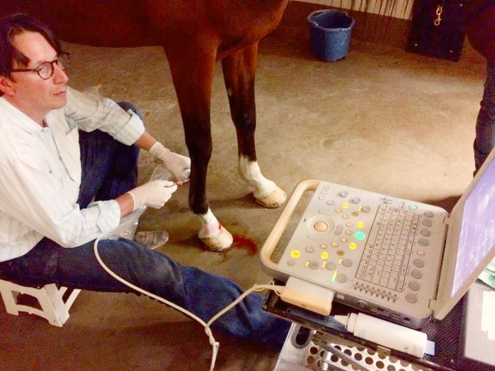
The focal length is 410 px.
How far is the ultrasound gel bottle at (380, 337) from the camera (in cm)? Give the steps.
Opposite edges: (334, 317), (426, 347)
Actual size ~ 15.2 cm
Apparent size = sqrt((426 - 334)**2 + (347 - 317)**2) = 97 px
Depth = focal length * actual size / apparent size = 410 * 15.2 / 97 = 64.2 cm
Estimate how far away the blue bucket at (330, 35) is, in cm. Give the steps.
Opposite edges: (330, 9), (330, 62)
Actual size ~ 30.2 cm
Apparent size = 62 - 9 = 53 px
Depth = focal length * actual size / apparent size = 410 * 30.2 / 53 = 233.6 cm
